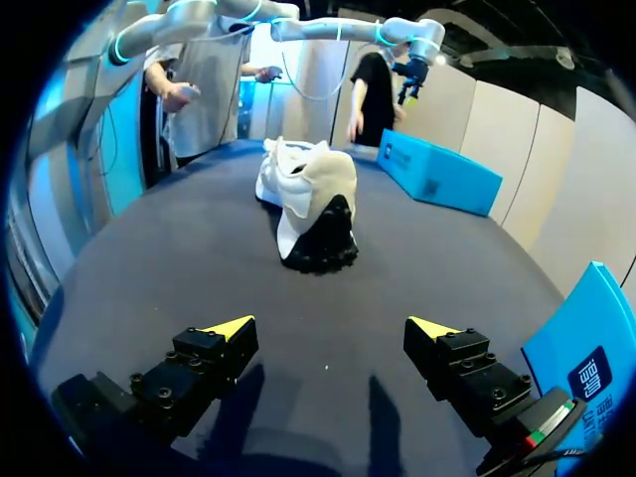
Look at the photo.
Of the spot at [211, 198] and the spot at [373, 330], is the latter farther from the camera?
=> No
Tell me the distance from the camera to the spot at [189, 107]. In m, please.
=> 0.491
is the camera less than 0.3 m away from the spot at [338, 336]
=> Yes
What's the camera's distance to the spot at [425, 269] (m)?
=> 0.262
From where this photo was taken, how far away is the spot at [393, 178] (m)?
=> 0.607
